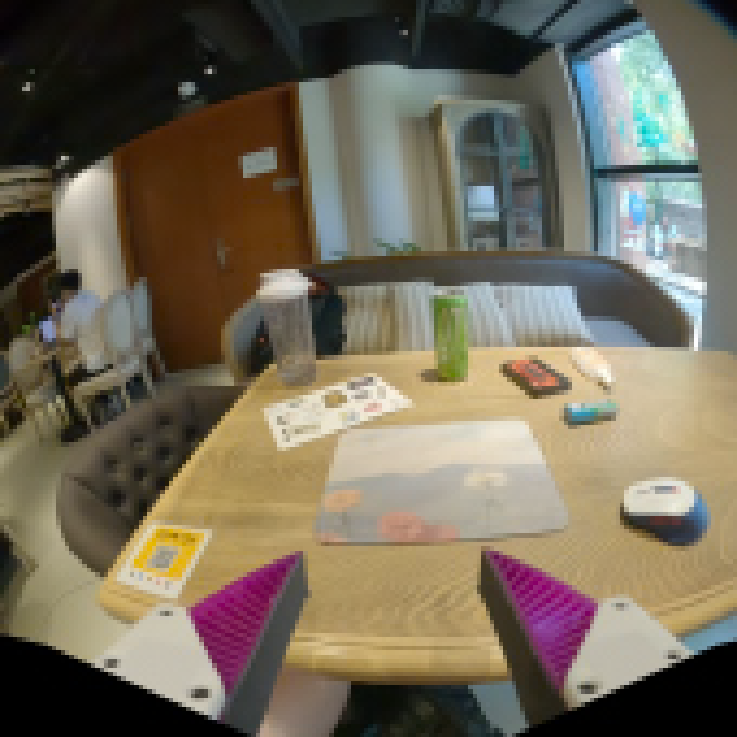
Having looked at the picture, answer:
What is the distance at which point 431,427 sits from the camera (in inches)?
20.19

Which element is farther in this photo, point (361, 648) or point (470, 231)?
point (470, 231)

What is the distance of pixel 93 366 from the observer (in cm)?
218.5

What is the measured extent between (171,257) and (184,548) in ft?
11.383

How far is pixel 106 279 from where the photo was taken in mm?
3045

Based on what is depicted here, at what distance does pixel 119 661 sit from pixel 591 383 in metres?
0.678

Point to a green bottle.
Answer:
[448,340]

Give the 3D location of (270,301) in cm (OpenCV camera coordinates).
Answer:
(-16.8, -11.8, 63.5)

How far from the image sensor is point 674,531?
0.247 m

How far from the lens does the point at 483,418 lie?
1.700 feet

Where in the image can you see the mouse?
[665,505]

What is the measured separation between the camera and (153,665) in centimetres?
5.9

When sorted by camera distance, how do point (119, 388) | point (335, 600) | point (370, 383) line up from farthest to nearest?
point (119, 388)
point (370, 383)
point (335, 600)

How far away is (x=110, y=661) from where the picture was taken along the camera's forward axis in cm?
5.4

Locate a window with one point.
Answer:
[643,145]

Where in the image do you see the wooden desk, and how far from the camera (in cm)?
[375,578], 29.5 cm

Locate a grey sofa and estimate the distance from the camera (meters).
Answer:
(505, 270), 1.550 meters

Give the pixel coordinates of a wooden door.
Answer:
(214, 210)

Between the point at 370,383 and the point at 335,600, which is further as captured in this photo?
the point at 370,383

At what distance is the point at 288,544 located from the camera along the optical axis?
1.138ft

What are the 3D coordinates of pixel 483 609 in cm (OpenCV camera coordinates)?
(9.1, 18.9, 24.8)

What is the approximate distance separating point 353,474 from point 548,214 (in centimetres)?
278.5

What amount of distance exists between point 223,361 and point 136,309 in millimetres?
1062
